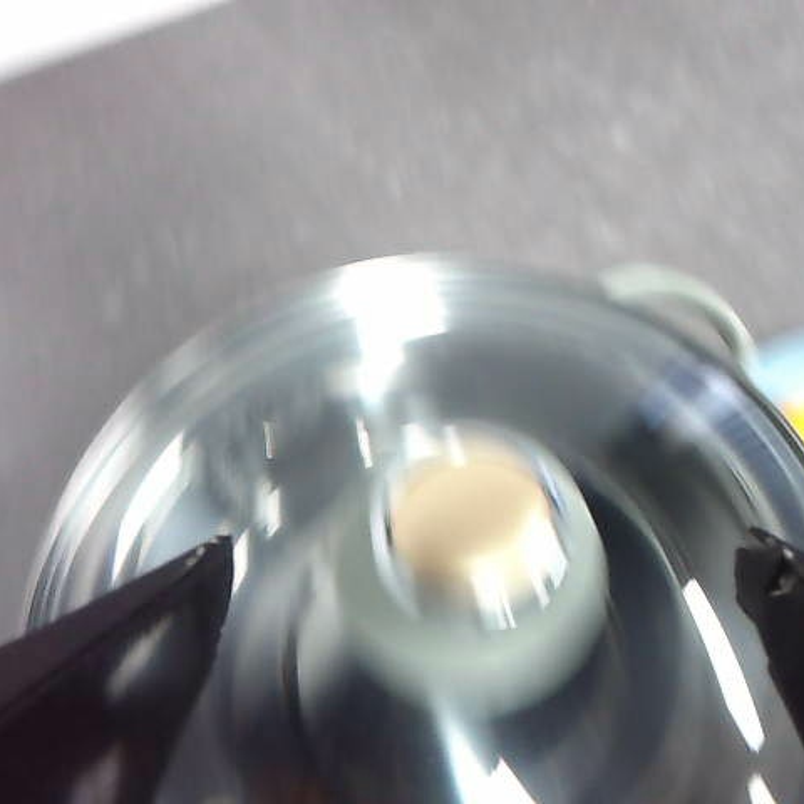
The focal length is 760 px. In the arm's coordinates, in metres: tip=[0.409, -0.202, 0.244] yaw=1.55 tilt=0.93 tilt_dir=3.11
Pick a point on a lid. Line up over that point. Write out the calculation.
Lid: pixel (486, 486)
Going straight down, the gripper lands at: (485, 650)
Gap right in the picture ≈ -0.001 m
Gap up in the picture ≈ 0.031 m
Picture right, in the arm's axes = (cos(yaw), sin(yaw)) = (cos(1.55), sin(1.55)) = (0.021, 1.000)
Picture up, in the arm's axes = (-sin(yaw), cos(yaw)) = (-1.000, 0.021)
Move = gap right · picture right + gap up · picture up = -0.001 · (0.021, 1.000) + 0.031 · (-1.000, 0.021) = (-0.031, 0.000) m
Target = tip + move = (0.409, -0.202) + (-0.031, 0.000) = (0.378, -0.202) m
Distance to move = √((-0.031)² + 0.000²) = 0.031 m
Lined up before the move (within 0.02 m)? 0.031 ≥ 0.02, so no
